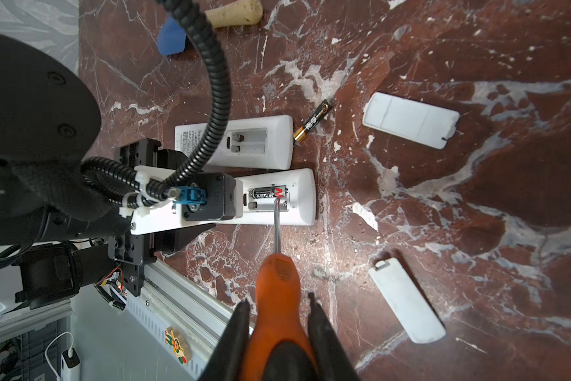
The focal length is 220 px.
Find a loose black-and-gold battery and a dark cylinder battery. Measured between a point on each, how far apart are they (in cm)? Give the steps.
Loose black-and-gold battery: pixel (312, 120), depth ≈ 20.4 cm
Dark cylinder battery: pixel (269, 192), depth ≈ 21.7 cm
Gap in the image plane ≈ 7.3 cm
Depth gap = 21.7 - 20.4 = 1.3 cm
Distance = sqrt(gap in the image plane^2 + depth gap^2) = sqrt(7.3^2 + 1.3^2) = 7.4 cm
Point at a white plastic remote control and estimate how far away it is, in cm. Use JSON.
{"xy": [301, 194], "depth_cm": 20.0}
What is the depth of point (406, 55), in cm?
16.9
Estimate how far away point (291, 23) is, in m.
0.22
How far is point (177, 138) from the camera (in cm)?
30.4
